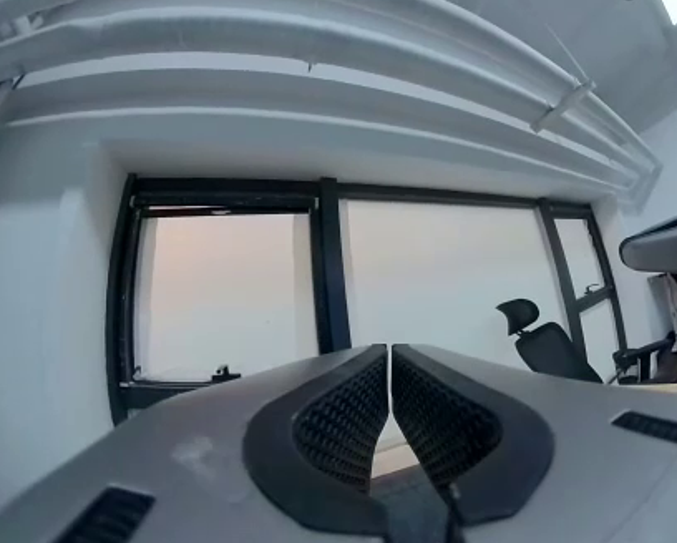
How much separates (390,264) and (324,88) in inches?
32.19

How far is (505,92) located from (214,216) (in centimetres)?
137.2

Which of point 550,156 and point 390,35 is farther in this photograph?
point 550,156

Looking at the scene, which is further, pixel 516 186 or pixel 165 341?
pixel 516 186

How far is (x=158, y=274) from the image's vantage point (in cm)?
95.2

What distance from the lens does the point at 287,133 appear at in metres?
0.830

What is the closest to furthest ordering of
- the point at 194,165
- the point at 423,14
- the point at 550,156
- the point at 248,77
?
1. the point at 423,14
2. the point at 248,77
3. the point at 194,165
4. the point at 550,156

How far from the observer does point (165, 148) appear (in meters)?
0.785

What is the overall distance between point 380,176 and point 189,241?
0.882 m

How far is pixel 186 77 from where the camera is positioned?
685mm

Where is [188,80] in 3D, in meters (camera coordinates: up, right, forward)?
(0.651, -0.578, 0.700)

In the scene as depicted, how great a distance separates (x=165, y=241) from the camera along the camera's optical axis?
38.19 inches

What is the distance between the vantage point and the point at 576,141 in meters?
1.027

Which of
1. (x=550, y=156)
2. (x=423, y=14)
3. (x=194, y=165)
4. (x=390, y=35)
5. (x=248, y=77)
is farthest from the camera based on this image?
(x=550, y=156)

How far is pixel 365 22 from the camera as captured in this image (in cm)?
55.0

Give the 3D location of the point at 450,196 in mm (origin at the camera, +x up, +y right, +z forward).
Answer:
(414, 630, 1277)

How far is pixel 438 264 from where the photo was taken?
3.999 ft

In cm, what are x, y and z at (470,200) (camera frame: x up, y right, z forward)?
(41.1, 78.1, 131.3)

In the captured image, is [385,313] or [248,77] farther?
[385,313]

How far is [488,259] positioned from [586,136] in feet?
3.559

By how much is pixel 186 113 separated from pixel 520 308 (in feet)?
5.742

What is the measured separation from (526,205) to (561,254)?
467 mm

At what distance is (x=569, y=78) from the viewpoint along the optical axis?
609 millimetres
